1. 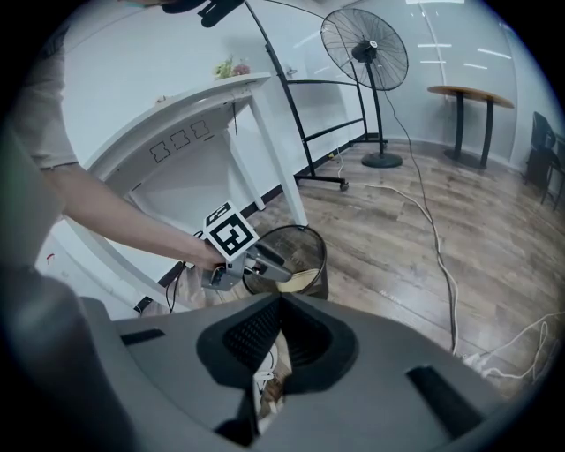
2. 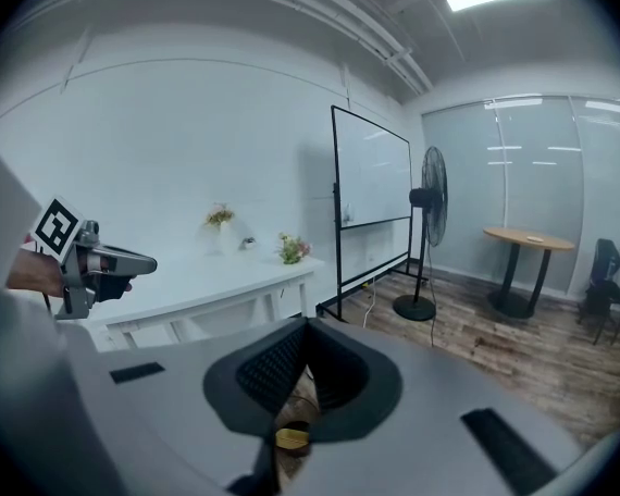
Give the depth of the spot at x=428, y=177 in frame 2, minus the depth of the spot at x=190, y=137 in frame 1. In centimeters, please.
61.5 cm.
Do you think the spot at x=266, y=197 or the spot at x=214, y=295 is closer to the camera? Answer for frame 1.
The spot at x=214, y=295.
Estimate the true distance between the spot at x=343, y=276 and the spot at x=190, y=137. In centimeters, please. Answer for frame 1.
86.9 cm.
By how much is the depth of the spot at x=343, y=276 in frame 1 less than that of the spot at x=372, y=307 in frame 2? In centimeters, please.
104.2 cm.
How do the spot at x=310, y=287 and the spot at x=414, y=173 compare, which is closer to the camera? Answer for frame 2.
The spot at x=310, y=287.
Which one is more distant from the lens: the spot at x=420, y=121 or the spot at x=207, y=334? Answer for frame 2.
The spot at x=420, y=121.
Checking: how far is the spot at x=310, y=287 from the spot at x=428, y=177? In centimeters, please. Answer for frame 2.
121.6 cm.
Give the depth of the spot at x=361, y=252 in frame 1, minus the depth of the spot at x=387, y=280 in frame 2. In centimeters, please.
-150.5 cm.
